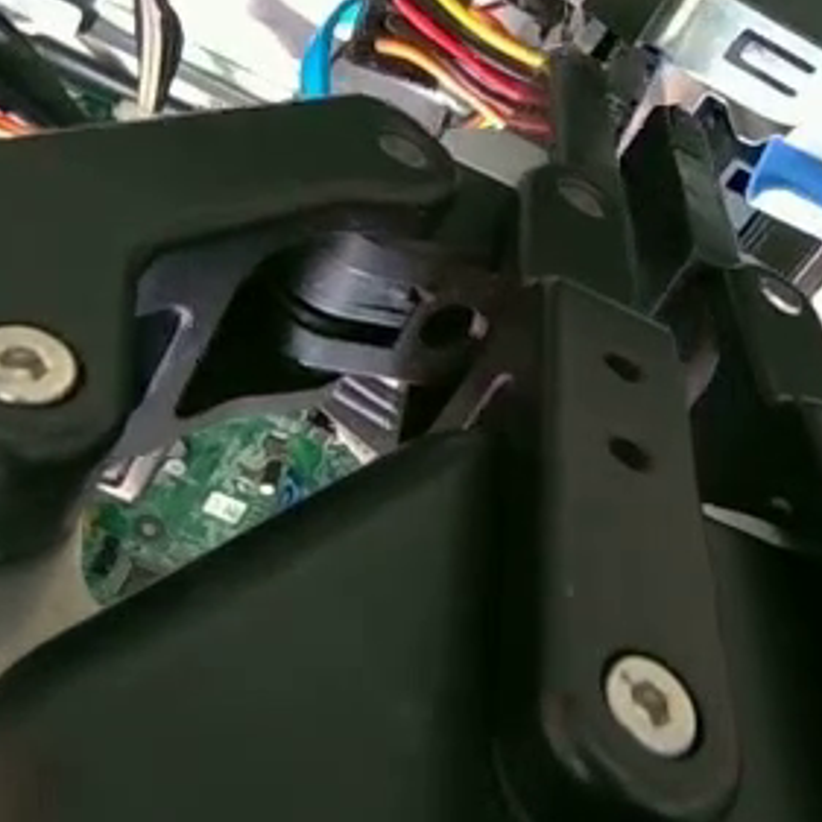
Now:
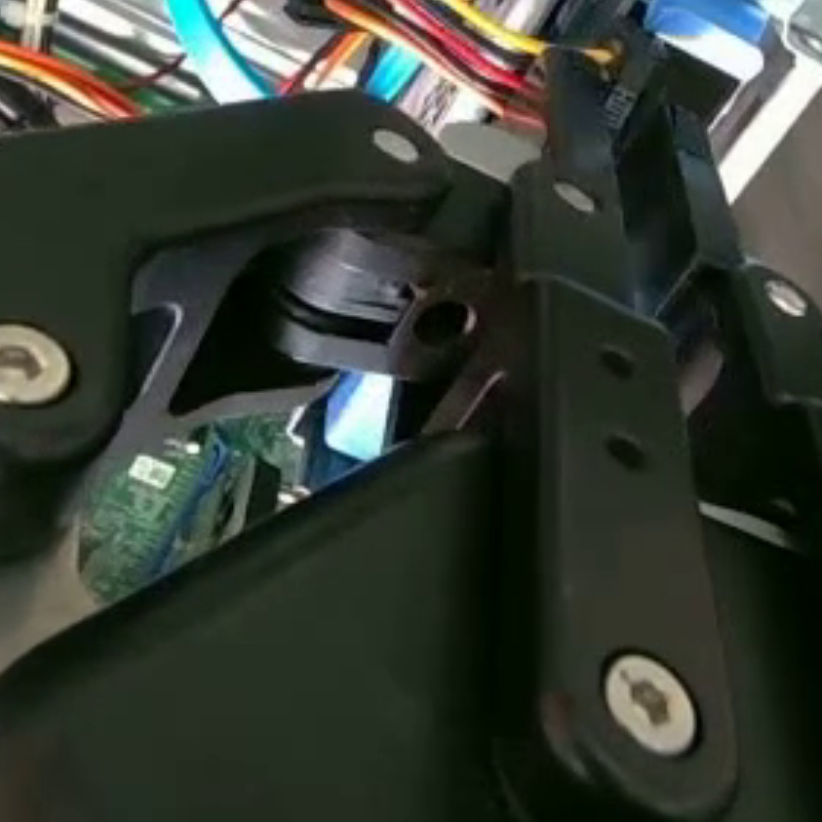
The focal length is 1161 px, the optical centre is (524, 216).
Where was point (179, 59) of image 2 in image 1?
hidden
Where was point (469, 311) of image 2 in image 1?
moved
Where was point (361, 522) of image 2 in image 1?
on the gripper
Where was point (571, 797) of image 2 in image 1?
on the gripper
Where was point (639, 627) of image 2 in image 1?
on the gripper
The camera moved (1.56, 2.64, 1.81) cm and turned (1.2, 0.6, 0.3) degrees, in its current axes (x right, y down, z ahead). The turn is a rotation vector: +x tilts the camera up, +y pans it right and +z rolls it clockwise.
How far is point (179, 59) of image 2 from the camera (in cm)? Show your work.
In image 1: hidden, so can't triangulate
Estimated depth ≈ 32.3 cm
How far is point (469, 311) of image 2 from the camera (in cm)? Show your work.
In image 1: it moved, so can't triangulate
Estimated depth ≈ 11.5 cm
